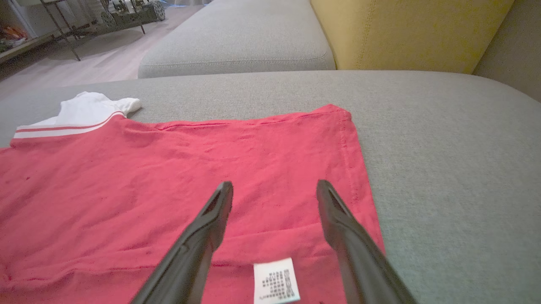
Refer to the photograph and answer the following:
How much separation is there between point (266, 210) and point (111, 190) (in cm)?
13.8

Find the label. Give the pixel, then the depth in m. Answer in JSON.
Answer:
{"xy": [276, 281], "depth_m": 0.132}

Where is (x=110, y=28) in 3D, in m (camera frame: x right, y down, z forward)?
(-1.598, -1.240, 2.027)

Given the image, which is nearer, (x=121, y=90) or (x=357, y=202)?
(x=357, y=202)

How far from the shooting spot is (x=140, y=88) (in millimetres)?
350

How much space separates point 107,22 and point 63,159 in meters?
2.804

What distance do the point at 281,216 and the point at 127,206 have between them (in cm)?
13.1

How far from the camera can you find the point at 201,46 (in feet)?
1.826

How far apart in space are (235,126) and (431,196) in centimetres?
19.8

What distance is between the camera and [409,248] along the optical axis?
0.487 ft

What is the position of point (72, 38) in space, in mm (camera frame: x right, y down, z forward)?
(-2095, -1199, 2106)

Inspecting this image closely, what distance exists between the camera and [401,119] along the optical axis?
0.249 metres

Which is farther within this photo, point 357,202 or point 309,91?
point 309,91

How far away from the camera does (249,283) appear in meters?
0.137

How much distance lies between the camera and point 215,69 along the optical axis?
0.535m

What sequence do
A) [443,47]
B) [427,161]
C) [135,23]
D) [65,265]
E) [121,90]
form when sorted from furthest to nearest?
[135,23] → [443,47] → [121,90] → [427,161] → [65,265]

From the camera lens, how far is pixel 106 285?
0.137 m

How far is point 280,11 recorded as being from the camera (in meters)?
0.754
